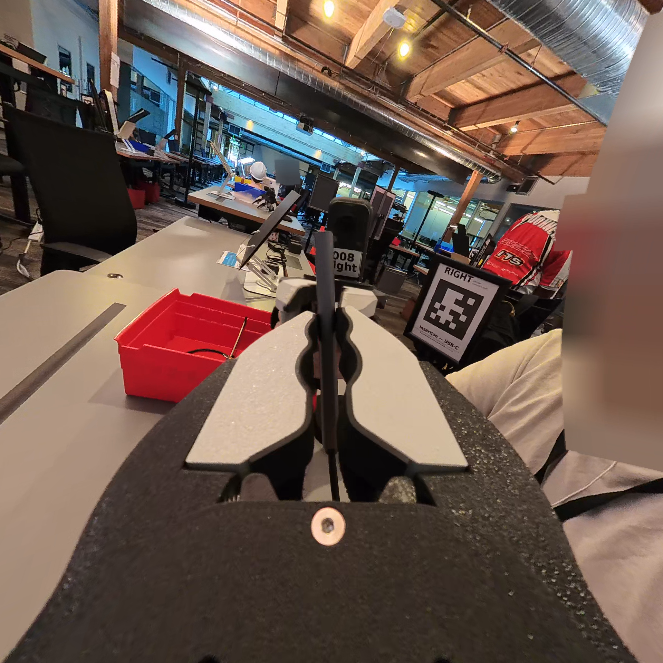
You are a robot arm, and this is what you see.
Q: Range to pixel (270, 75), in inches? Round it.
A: 192
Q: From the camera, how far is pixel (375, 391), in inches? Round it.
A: 3
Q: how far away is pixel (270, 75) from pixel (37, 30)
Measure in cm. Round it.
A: 334
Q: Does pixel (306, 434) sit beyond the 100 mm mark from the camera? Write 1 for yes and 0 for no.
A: 0
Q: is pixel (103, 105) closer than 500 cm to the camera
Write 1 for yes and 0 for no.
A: 1
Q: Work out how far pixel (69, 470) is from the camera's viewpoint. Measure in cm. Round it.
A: 31
